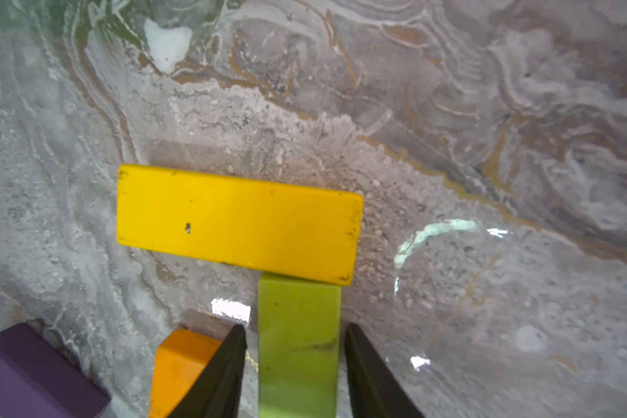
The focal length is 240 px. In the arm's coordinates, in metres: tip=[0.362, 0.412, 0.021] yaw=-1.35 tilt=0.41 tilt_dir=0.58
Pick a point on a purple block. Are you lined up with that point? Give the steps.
Purple block: pixel (22, 378)
Going straight down, the gripper lands at: (294, 338)
Gap right in the image ~ -0.124 m
Gap up in the image ~ -0.024 m
Image right, in the arm's axes = (cos(yaw), sin(yaw)) = (cos(-1.35), sin(-1.35)) = (0.219, -0.976)
Image up, in the arm's axes = (-sin(yaw), cos(yaw)) = (0.976, 0.219)
Move = gap right * image right + gap up * image up = -0.124 * (0.219, -0.976) + (-0.024) * (0.976, 0.219) = (-0.051, 0.116) m
New position = tip + move = (0.362, 0.412) + (-0.051, 0.116) = (0.311, 0.528) m
Length of the move = sqrt((-0.051)**2 + 0.116**2) = 0.127 m
Lined up (within 0.02 m)? 0.127 >= 0.02, so no
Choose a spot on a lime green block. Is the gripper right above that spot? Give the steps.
Lime green block: pixel (298, 305)
Going straight down, the gripper lands at: (294, 338)
Gap right in the image ~ 0.003 m
Gap up in the image ~ 0.019 m
Image right, in the arm's axes = (cos(yaw), sin(yaw)) = (cos(-1.35), sin(-1.35)) = (0.219, -0.976)
Image up, in the arm's axes = (-sin(yaw), cos(yaw)) = (0.976, 0.219)
Move = gap right * image right + gap up * image up = 0.003 * (0.219, -0.976) + 0.019 * (0.976, 0.219) = (0.019, 0.001) m
New position = tip + move = (0.362, 0.412) + (0.019, 0.001) = (0.381, 0.413) m
Length of the move = sqrt(0.019**2 + 0.001**2) = 0.019 m
Lined up (within 0.02 m)? 0.019 < 0.02, so yes
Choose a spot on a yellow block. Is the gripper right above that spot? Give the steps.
Yellow block: pixel (279, 228)
Going straight down, the gripper lands at: (294, 338)
Gap right in the image ~ -0.003 m
Gap up in the image ~ 0.044 m
Image right, in the arm's axes = (cos(yaw), sin(yaw)) = (cos(-1.35), sin(-1.35)) = (0.219, -0.976)
Image up, in the arm's axes = (-sin(yaw), cos(yaw)) = (0.976, 0.219)
Move = gap right * image right + gap up * image up = -0.003 * (0.219, -0.976) + 0.044 * (0.976, 0.219) = (0.042, 0.013) m
New position = tip + move = (0.362, 0.412) + (0.042, 0.013) = (0.404, 0.425) m
Length of the move = sqrt(0.042**2 + 0.013**2) = 0.044 m
Lined up (within 0.02 m)? 0.044 >= 0.02, so no
